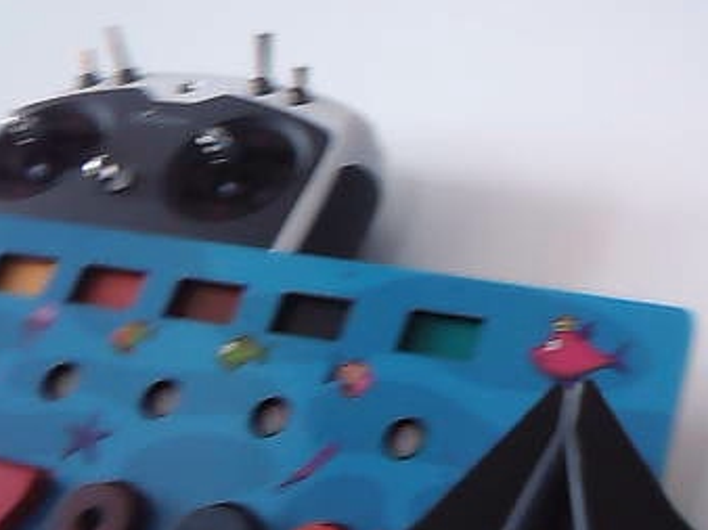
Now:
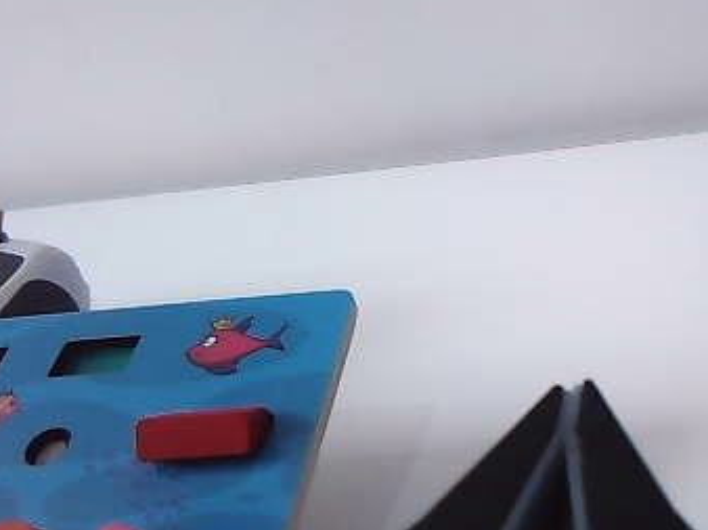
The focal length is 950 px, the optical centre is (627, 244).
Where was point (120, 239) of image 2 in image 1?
[377, 40]
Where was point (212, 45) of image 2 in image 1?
out of view
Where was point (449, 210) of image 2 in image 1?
out of view
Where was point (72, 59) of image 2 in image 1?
out of view
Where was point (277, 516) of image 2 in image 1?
out of view
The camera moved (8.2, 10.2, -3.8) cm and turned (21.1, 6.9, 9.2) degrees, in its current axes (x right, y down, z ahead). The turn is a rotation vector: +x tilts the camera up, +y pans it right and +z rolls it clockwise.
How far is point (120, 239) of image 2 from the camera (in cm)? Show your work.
Match in image 1: (377, 40)
Lens distortion: small
With the camera's turn undone = (377, 40) rotated by (-21.1, -6.9, -9.2) degrees = (248, 446)
Parallax in y = 446 - 239 = 207 px
Pixels from centre = 446 - 244 = 202 px
Depth = (focal length * move down - pixels from centre * move ahead) / parallax = (950 * 10.2 - 202 * (-3.8)) / 207 = (9690 - (-767.6)) / 207 = 10457.6 / 207 = 50.5 cm
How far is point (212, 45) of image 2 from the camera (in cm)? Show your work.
Match in image 1: out of view, so can't triangulate
Depth by eye ≈ 54.1 cm
